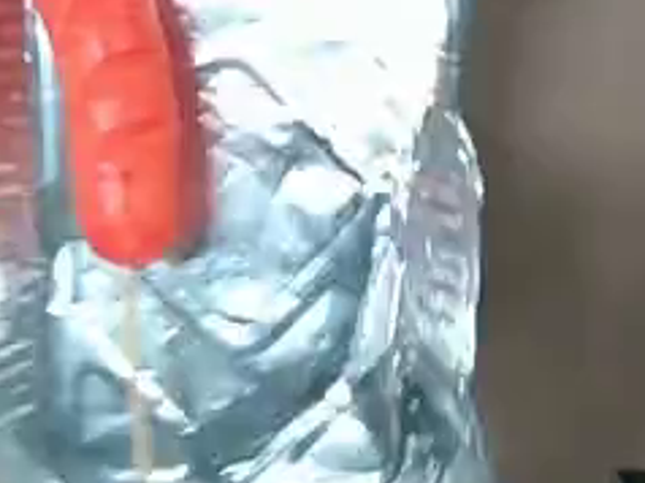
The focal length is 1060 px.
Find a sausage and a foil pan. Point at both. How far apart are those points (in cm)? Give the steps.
Sausage: at (117, 77), depth ≈ 26.3 cm
Foil pan: at (307, 288), depth ≈ 26.6 cm
Offset across the image ≈ 7.1 cm
Depth offset = 26.6 - 26.3 = 0.3 cm
Distance = √(offset across the image² + depth offset²) = √(7.1² + 0.3²) = 7.1 cm
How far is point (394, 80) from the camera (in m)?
0.25
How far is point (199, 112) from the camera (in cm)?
26.9
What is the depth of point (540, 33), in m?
0.27
